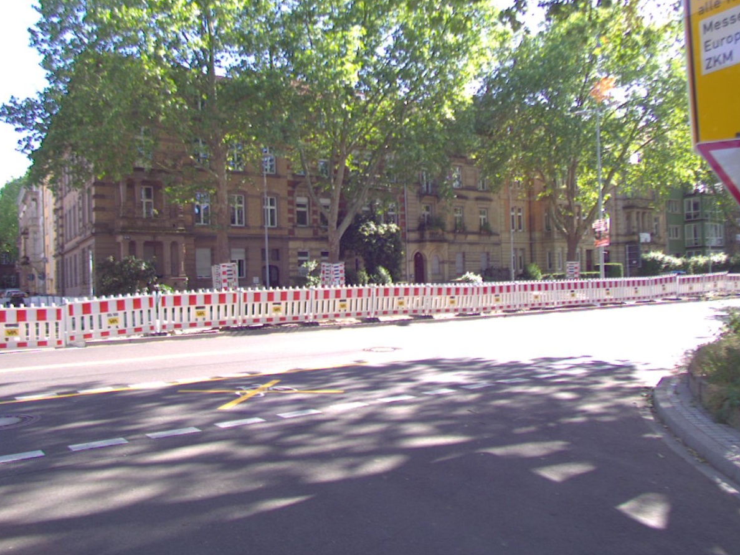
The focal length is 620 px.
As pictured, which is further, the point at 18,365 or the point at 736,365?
the point at 18,365

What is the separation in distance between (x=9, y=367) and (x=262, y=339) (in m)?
6.21

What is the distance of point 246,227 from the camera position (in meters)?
42.3

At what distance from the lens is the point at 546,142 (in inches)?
1613

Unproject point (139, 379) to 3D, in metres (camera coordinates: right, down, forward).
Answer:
(-3.56, 1.52, 9.37)

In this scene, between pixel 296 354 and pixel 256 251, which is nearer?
pixel 296 354

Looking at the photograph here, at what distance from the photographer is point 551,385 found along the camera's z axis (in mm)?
8455

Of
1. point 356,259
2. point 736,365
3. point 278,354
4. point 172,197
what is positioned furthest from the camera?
point 356,259

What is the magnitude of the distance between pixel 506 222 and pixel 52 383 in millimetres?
52866

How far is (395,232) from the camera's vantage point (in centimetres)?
4715

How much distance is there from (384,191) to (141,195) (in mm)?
18136

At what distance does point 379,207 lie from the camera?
4307 cm

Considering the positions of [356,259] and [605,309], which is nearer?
[605,309]

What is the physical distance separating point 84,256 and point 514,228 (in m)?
38.2

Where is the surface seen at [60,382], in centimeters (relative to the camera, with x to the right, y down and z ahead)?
(-468, 155, 910)

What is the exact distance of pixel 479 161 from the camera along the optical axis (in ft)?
170

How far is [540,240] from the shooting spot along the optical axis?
6048 centimetres

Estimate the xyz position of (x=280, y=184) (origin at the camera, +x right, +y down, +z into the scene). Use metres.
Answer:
(-6.44, -6.47, 44.14)

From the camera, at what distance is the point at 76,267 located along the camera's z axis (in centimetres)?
4280

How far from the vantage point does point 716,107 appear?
26.4ft

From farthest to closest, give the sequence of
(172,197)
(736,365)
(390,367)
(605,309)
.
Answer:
(172,197) > (605,309) > (390,367) > (736,365)

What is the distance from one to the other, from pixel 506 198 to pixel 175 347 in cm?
4830

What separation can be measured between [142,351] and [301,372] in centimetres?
538
